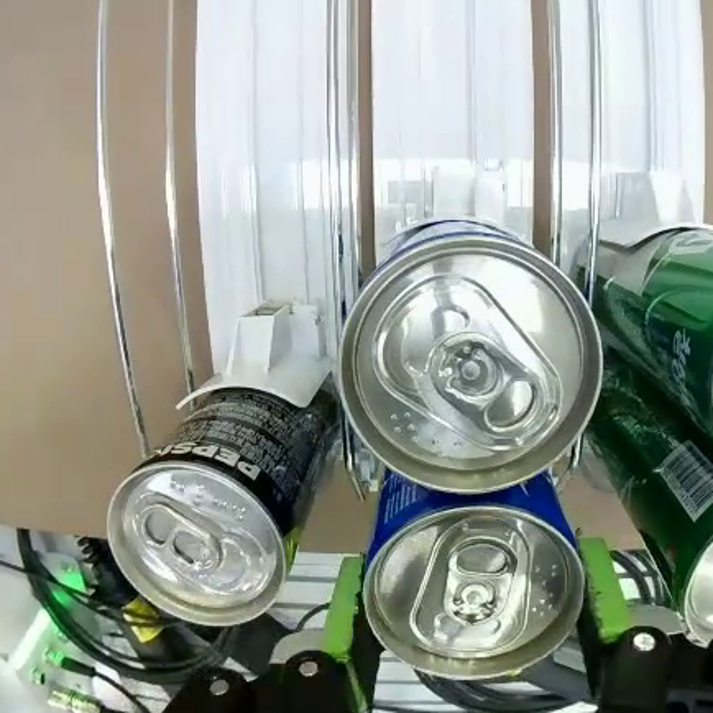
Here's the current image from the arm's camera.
the blue Pocari Sweat can seen at (472, 575) physical width ... 1.9 inches
depth reading for the blue Pocari Sweat can seen at (472, 575) ... 5.0 inches
